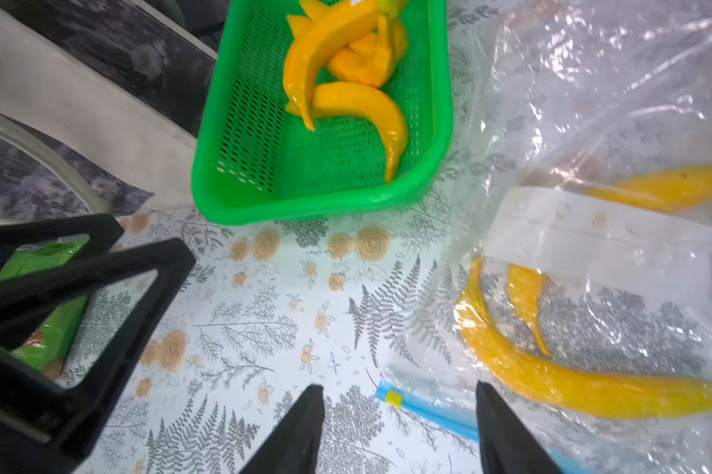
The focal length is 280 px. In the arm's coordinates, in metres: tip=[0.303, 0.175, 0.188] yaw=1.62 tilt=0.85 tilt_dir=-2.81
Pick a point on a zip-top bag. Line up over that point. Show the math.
Zip-top bag: pixel (620, 334)
Spot straight below the gripper: (456, 366)
Error right in the picture: about 0.132 m
Error up in the picture: about 0.026 m
Picture right, in the arm's axes = (cos(yaw), sin(yaw)) = (cos(1.62), sin(1.62)) = (-0.049, 0.999)
Picture up, in the arm's axes = (-sin(yaw), cos(yaw)) = (-0.999, -0.049)
Move = error right * picture right + error up * picture up = 0.132 * (-0.049, 0.999) + 0.026 * (-0.999, -0.049) = (-0.032, 0.131) m
New position = tip + move = (0.303, 0.175) + (-0.032, 0.131) = (0.271, 0.306) m
Length of the move = sqrt((-0.032)^2 + 0.131^2) = 0.135 m
Lined up already (within 0.02 m)? 0.135 >= 0.02, so no
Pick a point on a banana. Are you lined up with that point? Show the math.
Banana: pixel (576, 385)
Spot straight below the gripper: (456, 366)
Error right in the picture: about 0.091 m
Error up in the picture: about -0.009 m
Picture right, in the arm's axes = (cos(yaw), sin(yaw)) = (cos(1.62), sin(1.62)) = (-0.049, 0.999)
Picture up, in the arm's axes = (-sin(yaw), cos(yaw)) = (-0.999, -0.049)
Move = error right * picture right + error up * picture up = 0.091 * (-0.049, 0.999) + (-0.009) * (-0.999, -0.049) = (0.005, 0.091) m
New position = tip + move = (0.303, 0.175) + (0.005, 0.091) = (0.308, 0.266) m
Length of the move = sqrt(0.005^2 + 0.091^2) = 0.091 m
Lined up (within 0.02 m)? 0.091 >= 0.02, so no
